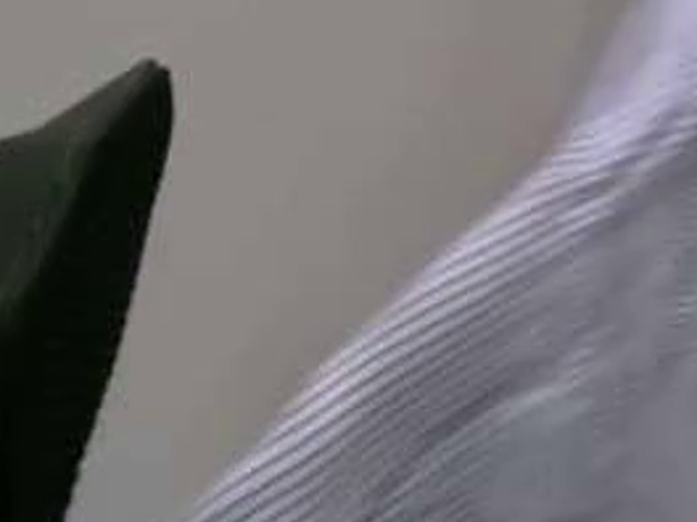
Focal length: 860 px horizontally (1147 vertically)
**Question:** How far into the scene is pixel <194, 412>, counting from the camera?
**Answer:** It's 45.4 centimeters away.

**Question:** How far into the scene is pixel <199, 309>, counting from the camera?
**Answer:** It's 43.2 centimeters away.

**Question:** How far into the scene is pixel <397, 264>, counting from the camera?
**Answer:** It's 44.0 centimeters away.

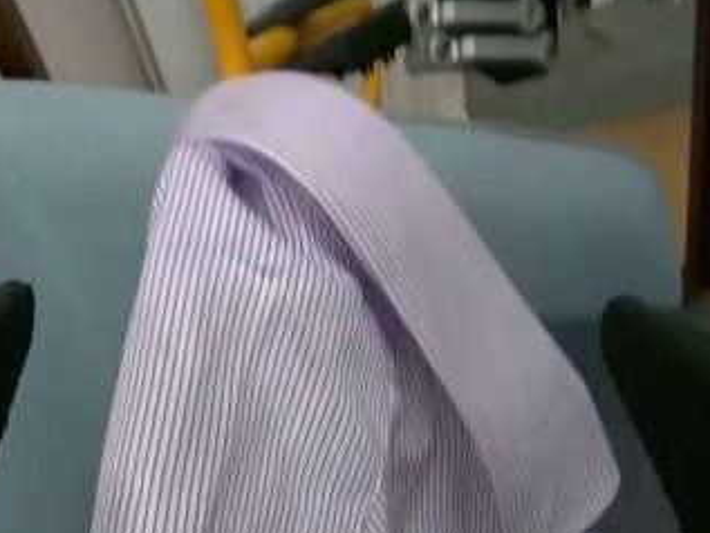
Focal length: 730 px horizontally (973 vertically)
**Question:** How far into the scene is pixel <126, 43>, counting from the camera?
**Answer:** It's 119.3 centimeters away.

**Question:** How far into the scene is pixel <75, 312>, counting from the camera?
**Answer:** It's 73.2 centimeters away.

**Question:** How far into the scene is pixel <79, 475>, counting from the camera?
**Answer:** It's 72.2 centimeters away.

